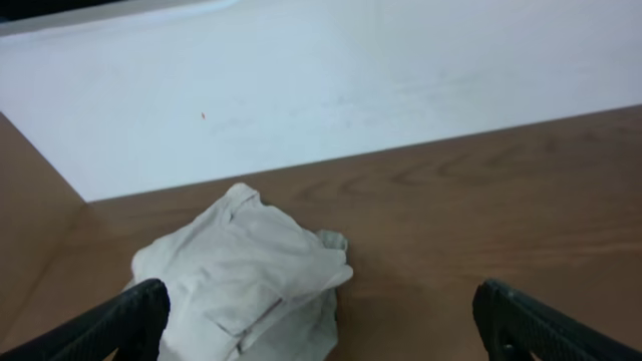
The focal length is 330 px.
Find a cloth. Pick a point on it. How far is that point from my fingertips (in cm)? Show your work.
Where the fingertips would meet: at (319, 295), depth ≈ 9.5 cm
Cloth: at (251, 271), depth ≈ 36.4 cm
Forward = object depth − fingertip depth = 36.4 − 9.5 = 26.9 cm
Right of the fingertips ≈ -7.9 cm
Down from the fingertips ≈ 6.8 cm
Total distance = √(forward² + right² + down²) = √(26.9² + (-7.9)² + 6.8²) = 28.8 cm
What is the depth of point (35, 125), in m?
0.62
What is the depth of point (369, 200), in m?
0.65
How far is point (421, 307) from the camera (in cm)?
48.4
